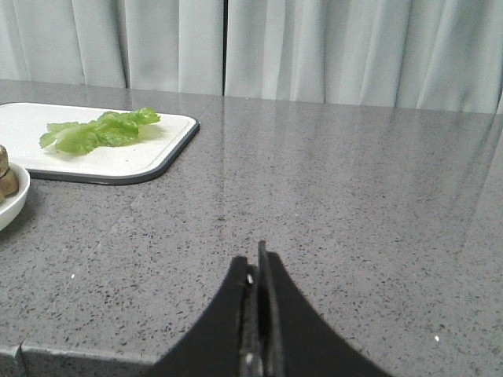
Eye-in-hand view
What's the left-right separation from the fingertips to the lettuce, in centimetres? Roughly is fine. left: 17
How distant is the plate at (12, 204) from the gripper fingertips, in centimetres? Roughly is fine. Just the number. 25
Along the line the hand is pointing, how far ahead of the fingertips does the lettuce lie, in centimetres? Roughly is fine. Just the number. 36
